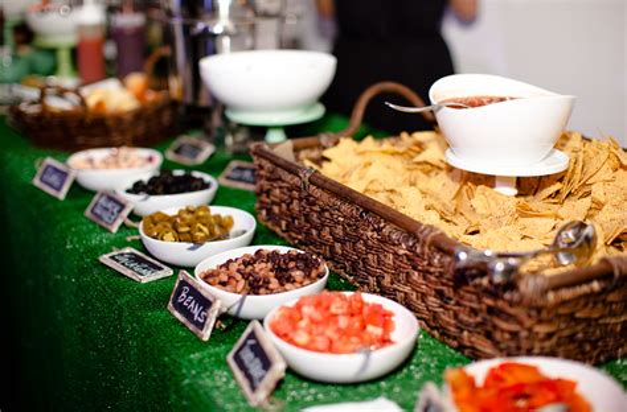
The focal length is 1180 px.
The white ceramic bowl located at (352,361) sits 115.9 cm from the camera.
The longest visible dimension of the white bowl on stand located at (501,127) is 17.9 cm.
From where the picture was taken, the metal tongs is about 114.7 cm away.
